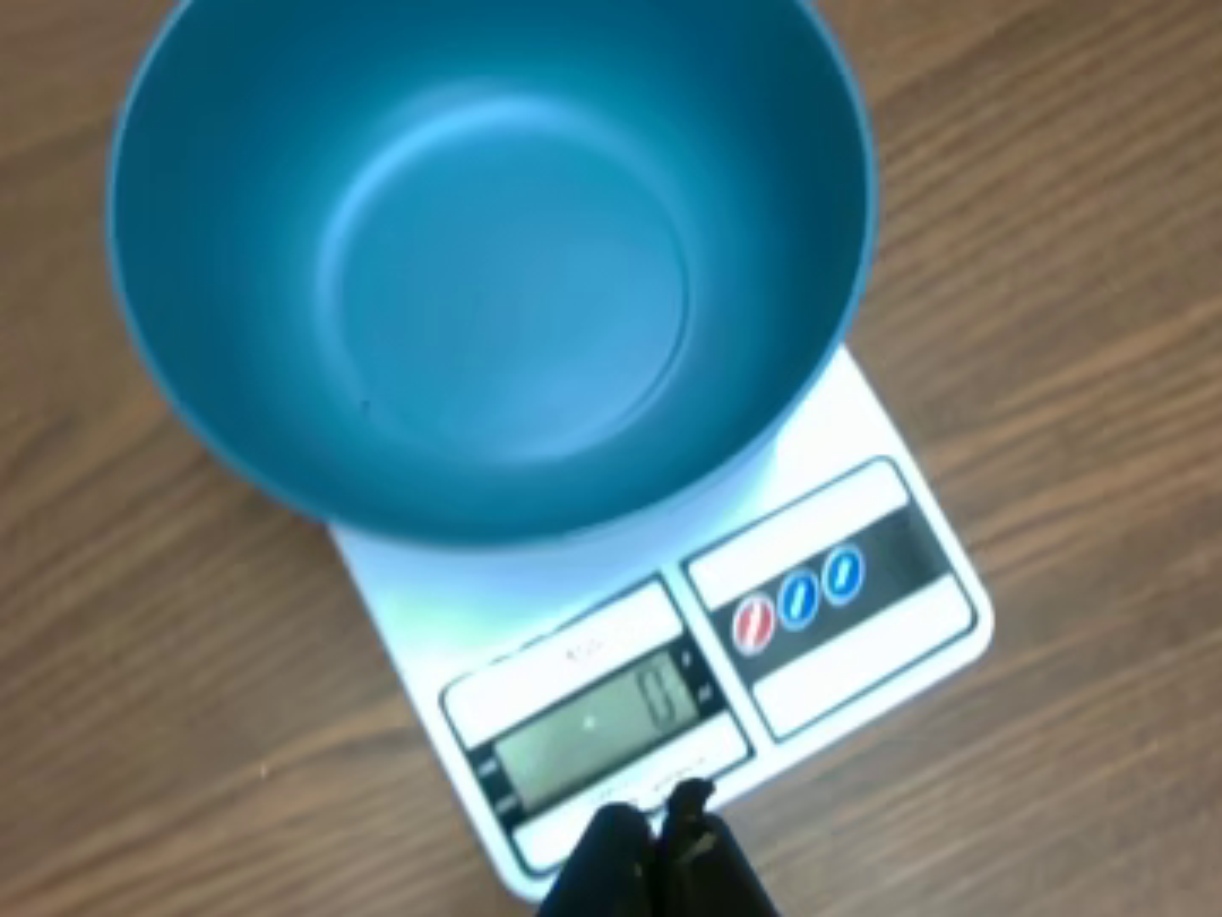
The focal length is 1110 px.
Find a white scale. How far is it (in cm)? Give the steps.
Pixel: (656, 653)
Edges: (424, 721), (917, 471)
Size in pixels = √((917 - 424)² + (721 - 471)²) = 553 px
True size ≈ 15.0 cm
Depth = focal length · true size / size in pixels = 1110 · 15.0 / 553 = 30.1 cm
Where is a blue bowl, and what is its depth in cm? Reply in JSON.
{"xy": [500, 191], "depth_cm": 30.4}
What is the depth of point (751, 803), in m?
0.305
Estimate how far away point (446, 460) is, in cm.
28.7
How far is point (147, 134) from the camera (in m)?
0.242
